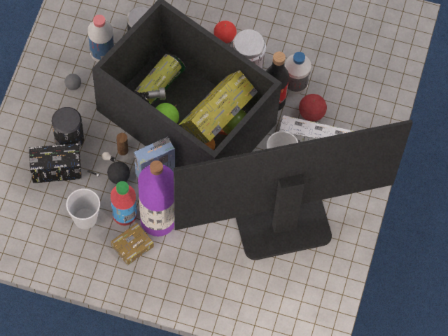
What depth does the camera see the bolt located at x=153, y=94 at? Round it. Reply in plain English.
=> The depth is 12 ft.
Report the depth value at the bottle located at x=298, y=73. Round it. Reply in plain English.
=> The bottle located at x=298, y=73 sits about 12 ft away.
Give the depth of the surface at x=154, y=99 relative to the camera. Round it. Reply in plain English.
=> Roughly 12 ft from the viewpoint.
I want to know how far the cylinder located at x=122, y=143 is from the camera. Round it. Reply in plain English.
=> I'd say 12 ft.
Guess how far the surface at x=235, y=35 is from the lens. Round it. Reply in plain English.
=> I'd estimate 13 ft.
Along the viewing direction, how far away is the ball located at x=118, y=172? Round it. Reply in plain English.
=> Maybe 12 ft.
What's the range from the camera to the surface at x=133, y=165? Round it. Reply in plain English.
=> About 12 ft from the camera.
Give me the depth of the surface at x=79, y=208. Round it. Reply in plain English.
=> Around 12 ft.
